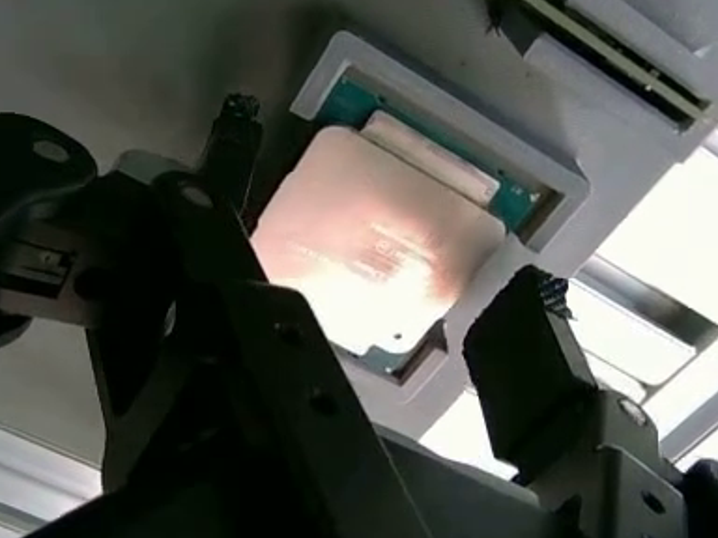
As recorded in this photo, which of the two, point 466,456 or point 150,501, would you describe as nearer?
point 150,501

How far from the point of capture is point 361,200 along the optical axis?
0.464ft

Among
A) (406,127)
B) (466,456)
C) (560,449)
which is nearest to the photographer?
(560,449)

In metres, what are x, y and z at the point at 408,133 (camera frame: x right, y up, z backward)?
(0.009, 0.025, -0.137)

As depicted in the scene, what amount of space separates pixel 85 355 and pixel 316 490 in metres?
0.128

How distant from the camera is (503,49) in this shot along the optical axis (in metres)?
0.141

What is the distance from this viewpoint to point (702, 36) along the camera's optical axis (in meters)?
0.140

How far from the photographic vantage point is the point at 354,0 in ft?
0.446

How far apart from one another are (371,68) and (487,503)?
7.8cm

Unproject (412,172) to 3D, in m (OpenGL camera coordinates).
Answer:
(0.010, 0.018, -0.139)

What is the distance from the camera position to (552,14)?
0.114 meters

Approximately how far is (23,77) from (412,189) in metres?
0.079

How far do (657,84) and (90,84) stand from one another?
0.103 meters

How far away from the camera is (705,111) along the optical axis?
0.122 meters

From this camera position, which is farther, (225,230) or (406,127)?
(406,127)

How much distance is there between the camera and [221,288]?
0.091 meters

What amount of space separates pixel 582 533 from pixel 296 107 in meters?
0.085

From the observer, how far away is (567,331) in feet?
0.432

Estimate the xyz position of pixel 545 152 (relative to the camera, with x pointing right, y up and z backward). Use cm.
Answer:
(3.5, 2.2, -14.2)

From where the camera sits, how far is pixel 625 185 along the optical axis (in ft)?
0.513

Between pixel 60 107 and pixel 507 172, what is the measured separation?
89 mm

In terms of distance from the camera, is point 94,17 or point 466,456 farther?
point 466,456

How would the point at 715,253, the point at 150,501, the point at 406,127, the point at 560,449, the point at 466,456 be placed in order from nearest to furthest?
1. the point at 150,501
2. the point at 560,449
3. the point at 406,127
4. the point at 715,253
5. the point at 466,456
